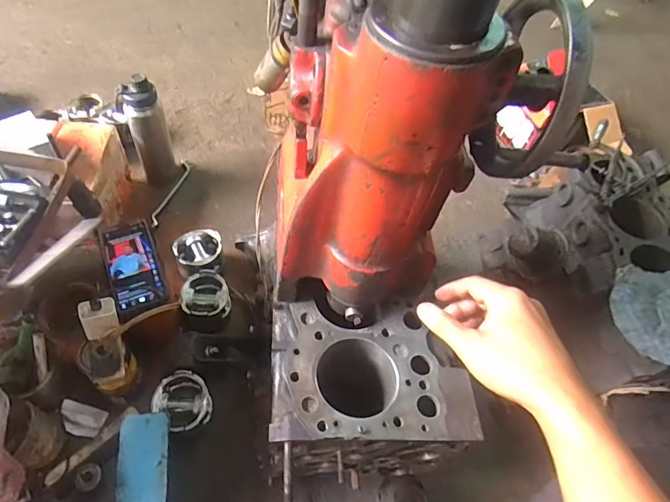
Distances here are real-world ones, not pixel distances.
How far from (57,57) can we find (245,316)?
3.404 ft

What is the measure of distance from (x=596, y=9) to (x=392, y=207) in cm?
181.8

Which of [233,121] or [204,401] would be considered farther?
[233,121]

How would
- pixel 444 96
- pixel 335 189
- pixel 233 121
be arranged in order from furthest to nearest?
1. pixel 233 121
2. pixel 335 189
3. pixel 444 96

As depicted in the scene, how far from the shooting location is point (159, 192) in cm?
101.8

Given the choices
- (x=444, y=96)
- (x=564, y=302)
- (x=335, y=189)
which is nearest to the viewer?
(x=444, y=96)

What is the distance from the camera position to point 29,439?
2.047 ft

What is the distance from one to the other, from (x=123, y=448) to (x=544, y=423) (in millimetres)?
616

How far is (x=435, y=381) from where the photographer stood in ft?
1.736

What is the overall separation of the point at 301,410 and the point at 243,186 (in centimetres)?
69.1

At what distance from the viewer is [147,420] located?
0.665m

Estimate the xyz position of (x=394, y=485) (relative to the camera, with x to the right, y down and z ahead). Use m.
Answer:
(0.086, 0.347, 0.660)

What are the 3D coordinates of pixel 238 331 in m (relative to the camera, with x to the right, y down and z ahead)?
(-0.189, 0.156, 0.840)

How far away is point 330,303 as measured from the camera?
1.843 ft

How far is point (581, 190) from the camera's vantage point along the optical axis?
2.671ft

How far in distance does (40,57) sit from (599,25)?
1.943 m

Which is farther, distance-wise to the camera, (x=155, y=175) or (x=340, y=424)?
(x=155, y=175)

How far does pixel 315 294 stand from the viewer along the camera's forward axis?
574 millimetres

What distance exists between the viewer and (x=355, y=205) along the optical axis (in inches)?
15.28

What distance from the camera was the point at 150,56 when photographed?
1.315 metres

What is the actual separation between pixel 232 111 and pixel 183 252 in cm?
51.9

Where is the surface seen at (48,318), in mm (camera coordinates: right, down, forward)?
(-461, 109, 669)

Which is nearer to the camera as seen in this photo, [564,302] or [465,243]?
[564,302]
